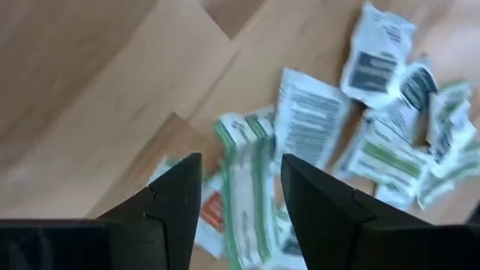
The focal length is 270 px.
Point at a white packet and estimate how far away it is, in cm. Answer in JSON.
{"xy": [384, 31], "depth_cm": 15.0}
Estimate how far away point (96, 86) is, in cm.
9.8
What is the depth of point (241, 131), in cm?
12.8
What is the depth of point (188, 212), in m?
0.077
